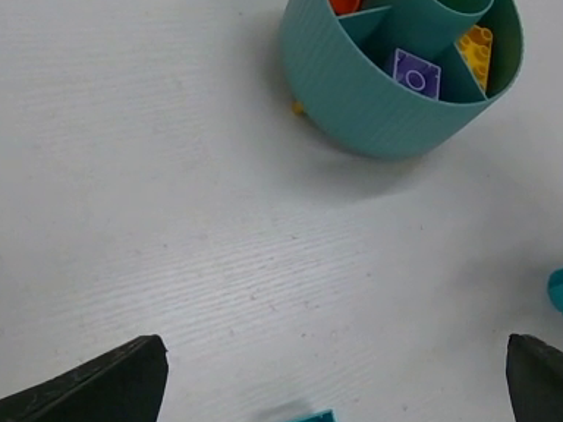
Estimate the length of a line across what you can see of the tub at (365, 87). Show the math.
Real size ≈ 16.1 cm
Edges: (280, 42), (522, 42)
Size in the image = 522 - 280 = 242 px
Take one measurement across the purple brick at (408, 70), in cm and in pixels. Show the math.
Real size ≈ 3.2 cm
Edges: (392, 63), (440, 85)
Size in the image = √((440 - 392)² + (85 - 63)²) = 53 px
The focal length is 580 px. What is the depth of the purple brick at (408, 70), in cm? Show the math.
Distance from the camera = focal length × real size / size in the image = 580 × 3.2 / 53 = 35.0 cm
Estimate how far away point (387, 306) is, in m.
0.39
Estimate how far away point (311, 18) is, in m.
0.33
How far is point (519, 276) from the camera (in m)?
0.45
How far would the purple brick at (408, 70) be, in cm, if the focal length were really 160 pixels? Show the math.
Distance from the camera = focal length × real size / size in the image = 160 × 3.2 / 53 = 9.7 cm
